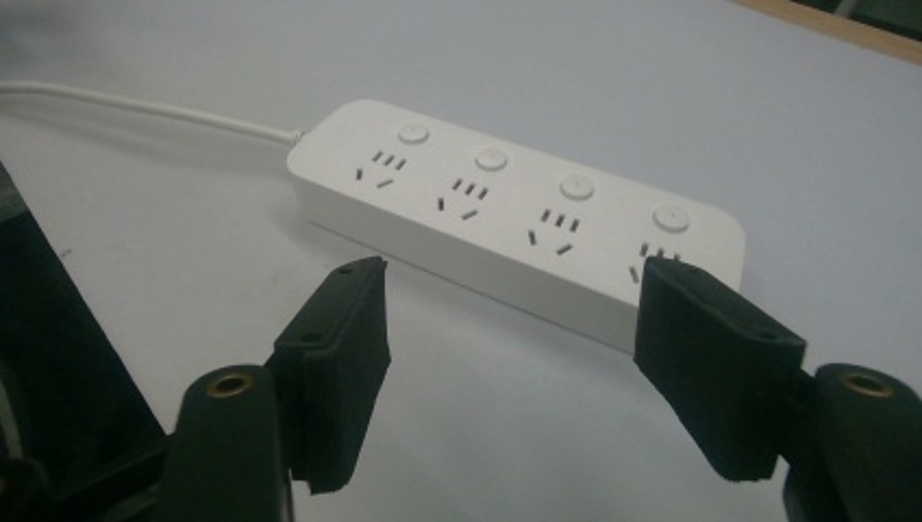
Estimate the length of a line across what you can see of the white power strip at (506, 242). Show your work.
Actual span ≈ 7.1 cm
Edges: (489, 295), (536, 152)
Span in the image = √((536 - 489)² + (295 - 152)²) = 151 px
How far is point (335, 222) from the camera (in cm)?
22.2
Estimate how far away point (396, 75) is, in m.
0.320
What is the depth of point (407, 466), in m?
0.165
